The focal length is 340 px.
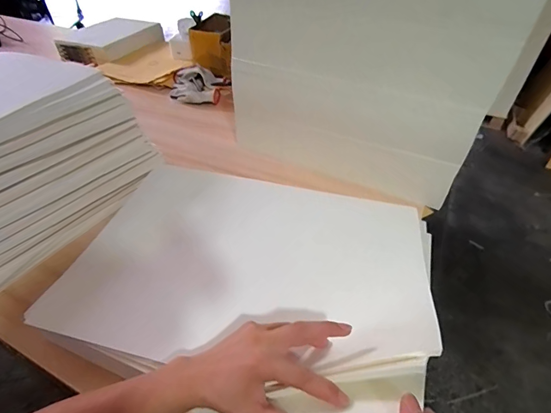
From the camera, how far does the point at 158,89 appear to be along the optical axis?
1.16m

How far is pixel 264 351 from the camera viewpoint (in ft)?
1.13

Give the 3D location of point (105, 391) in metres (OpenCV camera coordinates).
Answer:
(-0.181, 0.196, 0.355)

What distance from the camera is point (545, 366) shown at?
50.50 inches

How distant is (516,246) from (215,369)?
6.173 feet

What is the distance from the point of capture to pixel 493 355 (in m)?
1.32

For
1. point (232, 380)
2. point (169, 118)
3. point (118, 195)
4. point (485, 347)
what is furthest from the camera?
point (485, 347)

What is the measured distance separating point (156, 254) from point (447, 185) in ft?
1.89

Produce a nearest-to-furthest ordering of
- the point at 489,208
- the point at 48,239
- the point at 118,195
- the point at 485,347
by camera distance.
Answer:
the point at 48,239
the point at 118,195
the point at 485,347
the point at 489,208

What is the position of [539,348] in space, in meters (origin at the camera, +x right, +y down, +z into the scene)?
(1.021, 0.549, 1.344)

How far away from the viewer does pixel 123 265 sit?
51.5 centimetres

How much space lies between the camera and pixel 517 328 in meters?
1.42

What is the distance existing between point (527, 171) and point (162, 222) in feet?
7.93

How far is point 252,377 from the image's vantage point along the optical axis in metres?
0.34

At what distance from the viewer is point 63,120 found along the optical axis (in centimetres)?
60.7

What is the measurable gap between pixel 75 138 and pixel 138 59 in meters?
0.94

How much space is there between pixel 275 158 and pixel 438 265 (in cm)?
117.5

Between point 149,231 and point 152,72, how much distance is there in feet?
3.21

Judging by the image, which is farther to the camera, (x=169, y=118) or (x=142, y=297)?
(x=169, y=118)

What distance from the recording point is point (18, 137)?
0.55 metres

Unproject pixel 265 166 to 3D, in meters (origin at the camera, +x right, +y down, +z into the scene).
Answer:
(-0.027, -0.110, 0.911)

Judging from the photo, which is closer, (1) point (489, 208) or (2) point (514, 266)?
(2) point (514, 266)
